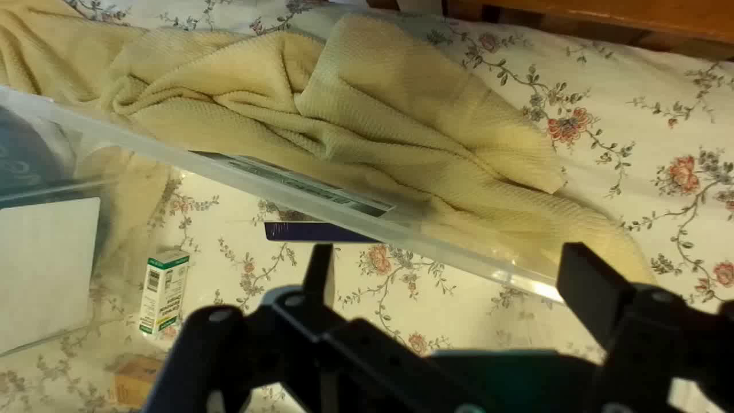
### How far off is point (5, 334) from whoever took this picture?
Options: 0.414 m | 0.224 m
0.414 m

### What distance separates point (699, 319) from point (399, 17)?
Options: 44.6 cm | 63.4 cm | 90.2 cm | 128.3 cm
44.6 cm

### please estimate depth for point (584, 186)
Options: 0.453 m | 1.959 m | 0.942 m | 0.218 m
0.453 m

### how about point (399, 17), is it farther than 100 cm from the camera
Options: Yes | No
No

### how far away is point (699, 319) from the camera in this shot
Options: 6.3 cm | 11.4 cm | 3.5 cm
11.4 cm

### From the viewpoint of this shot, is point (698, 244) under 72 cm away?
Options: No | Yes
Yes

